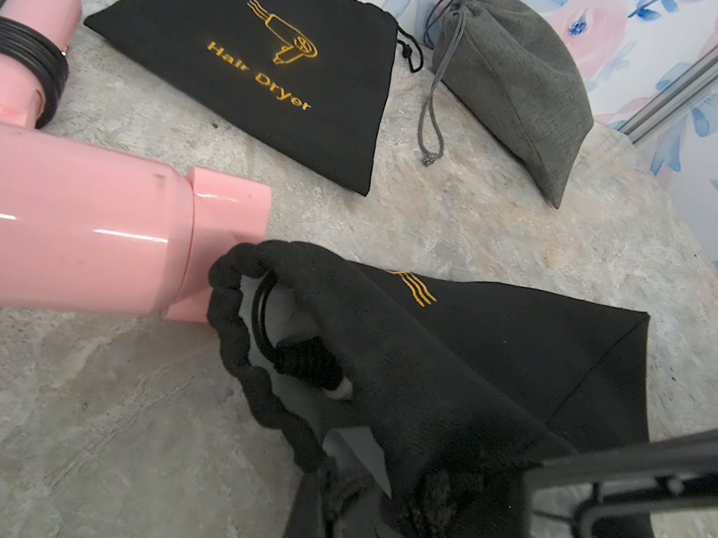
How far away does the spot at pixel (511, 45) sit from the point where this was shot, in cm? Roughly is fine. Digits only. 42
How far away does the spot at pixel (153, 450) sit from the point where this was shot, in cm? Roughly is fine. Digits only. 18
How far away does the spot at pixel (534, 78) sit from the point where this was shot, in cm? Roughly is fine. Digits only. 43
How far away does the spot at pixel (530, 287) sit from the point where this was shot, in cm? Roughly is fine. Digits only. 38
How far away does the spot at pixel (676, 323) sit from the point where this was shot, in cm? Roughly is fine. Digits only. 48
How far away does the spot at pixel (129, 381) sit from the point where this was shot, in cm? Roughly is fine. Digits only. 19
